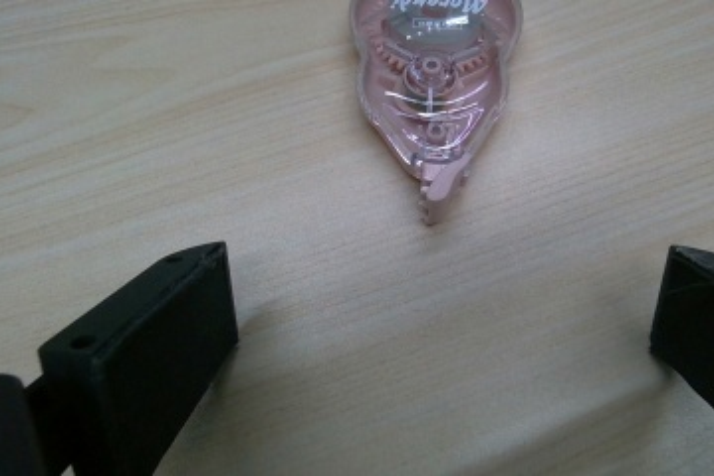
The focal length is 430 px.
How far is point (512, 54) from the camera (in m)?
0.137
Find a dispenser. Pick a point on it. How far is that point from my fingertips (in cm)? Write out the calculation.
Where the fingertips would meet: at (441, 266), depth ≈ 11.4 cm
Dispenser: at (435, 90), depth ≈ 11.7 cm
Ahead = object depth − fingertip depth = 11.7 − 11.4 = 0.3 cm
Right of the fingertips ≈ -0.1 cm
Down from the fingertips ≈ -4.8 cm
Straight-line distance = √(ahead² + right² + down²) = √(0.3² + (-0.1)² + (-4.8)²) = 4.8 cm
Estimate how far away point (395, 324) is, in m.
0.099
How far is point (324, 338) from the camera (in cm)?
9.8
